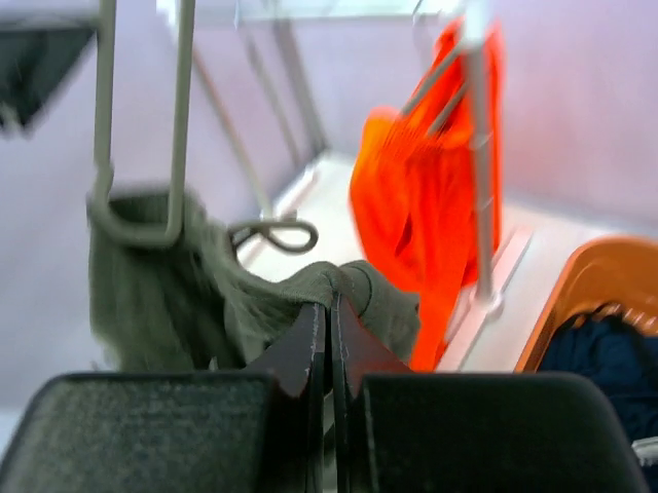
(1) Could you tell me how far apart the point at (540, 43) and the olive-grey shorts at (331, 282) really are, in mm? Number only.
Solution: 654
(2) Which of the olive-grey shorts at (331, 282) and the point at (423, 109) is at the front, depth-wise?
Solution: olive-grey shorts at (331, 282)
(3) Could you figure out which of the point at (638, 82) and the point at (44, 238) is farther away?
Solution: point at (44, 238)
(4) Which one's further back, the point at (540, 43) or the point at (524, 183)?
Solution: point at (524, 183)
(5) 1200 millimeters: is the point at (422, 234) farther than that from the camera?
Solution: No.
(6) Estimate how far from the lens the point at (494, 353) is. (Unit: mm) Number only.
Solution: 653
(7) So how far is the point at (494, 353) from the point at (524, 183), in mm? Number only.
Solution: 371
